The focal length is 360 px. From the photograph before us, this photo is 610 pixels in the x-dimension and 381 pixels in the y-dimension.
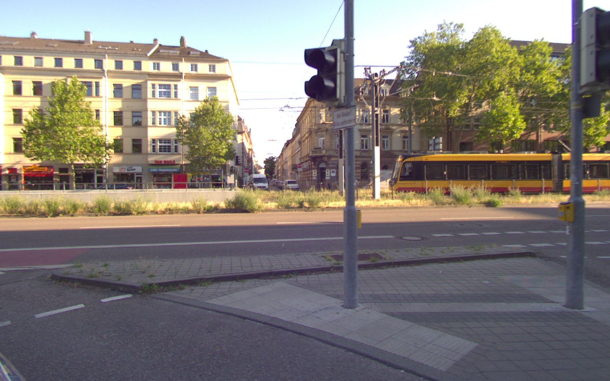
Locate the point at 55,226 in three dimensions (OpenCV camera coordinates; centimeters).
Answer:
(-791, 110, 1107)

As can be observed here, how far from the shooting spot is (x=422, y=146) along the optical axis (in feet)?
177

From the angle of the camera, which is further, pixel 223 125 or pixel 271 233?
pixel 223 125

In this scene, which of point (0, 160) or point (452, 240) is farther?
point (0, 160)

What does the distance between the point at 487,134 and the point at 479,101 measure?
17.7m

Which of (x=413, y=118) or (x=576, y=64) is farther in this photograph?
(x=413, y=118)

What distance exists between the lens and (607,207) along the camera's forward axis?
17644mm

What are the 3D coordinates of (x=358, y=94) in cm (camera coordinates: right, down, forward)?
(56, -98, 381)

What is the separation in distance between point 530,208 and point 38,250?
18.4 m

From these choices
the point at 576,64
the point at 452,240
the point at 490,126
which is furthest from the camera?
the point at 490,126

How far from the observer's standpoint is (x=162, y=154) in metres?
44.8

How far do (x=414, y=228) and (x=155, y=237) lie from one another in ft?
23.3

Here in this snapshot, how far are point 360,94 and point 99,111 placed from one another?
47906mm

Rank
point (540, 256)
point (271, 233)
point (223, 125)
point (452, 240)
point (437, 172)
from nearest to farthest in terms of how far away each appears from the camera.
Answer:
point (540, 256) < point (452, 240) < point (271, 233) < point (437, 172) < point (223, 125)

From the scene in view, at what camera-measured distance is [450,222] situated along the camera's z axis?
12332mm

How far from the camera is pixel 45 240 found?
8.73 meters

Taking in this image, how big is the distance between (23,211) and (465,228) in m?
15.5

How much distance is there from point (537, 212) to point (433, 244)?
10042 mm

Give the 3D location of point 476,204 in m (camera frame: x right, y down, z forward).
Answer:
(7.87, 0.63, 17.13)

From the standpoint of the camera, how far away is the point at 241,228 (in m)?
10.8

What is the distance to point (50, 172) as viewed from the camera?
141 ft

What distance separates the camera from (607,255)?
719 cm

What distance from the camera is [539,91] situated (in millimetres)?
41857
